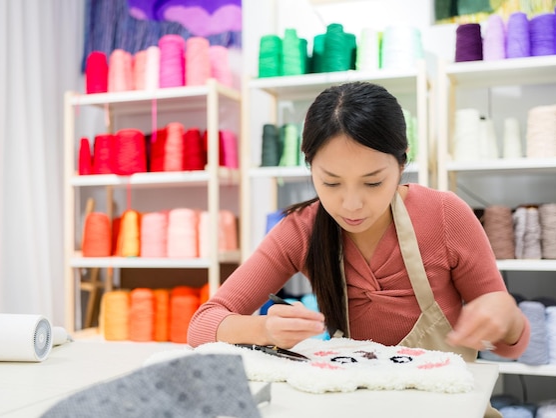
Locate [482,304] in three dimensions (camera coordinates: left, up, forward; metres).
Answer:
(-0.34, -0.16, 1.08)

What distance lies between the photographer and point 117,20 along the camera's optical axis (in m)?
3.48

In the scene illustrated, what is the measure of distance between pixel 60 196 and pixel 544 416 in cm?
240

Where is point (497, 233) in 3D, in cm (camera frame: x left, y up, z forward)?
(-83, -9, 249)

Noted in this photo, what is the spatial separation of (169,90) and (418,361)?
7.09ft

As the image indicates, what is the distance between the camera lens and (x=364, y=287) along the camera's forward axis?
145cm

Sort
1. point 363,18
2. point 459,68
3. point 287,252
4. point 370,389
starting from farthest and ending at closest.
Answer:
1. point 363,18
2. point 459,68
3. point 287,252
4. point 370,389

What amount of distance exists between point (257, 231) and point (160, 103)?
0.79 meters

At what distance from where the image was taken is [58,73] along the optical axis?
3361 mm

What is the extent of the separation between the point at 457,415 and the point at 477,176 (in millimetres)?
2153

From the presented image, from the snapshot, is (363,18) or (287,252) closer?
(287,252)

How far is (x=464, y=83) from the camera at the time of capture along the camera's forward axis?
2.79 metres

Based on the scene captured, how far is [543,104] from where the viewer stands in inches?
109

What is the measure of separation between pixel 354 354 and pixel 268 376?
0.18 m

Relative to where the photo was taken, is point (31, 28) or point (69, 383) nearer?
point (69, 383)

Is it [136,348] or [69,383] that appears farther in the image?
[136,348]

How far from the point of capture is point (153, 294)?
2.95m

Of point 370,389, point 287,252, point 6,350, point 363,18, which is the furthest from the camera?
point 363,18

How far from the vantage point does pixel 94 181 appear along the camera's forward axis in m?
3.03

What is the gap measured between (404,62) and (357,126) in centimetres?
152

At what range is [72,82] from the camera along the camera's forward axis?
3.45m

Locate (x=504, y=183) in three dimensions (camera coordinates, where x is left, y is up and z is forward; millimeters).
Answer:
(-968, 109, 2799)

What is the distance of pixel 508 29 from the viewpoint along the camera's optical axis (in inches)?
101
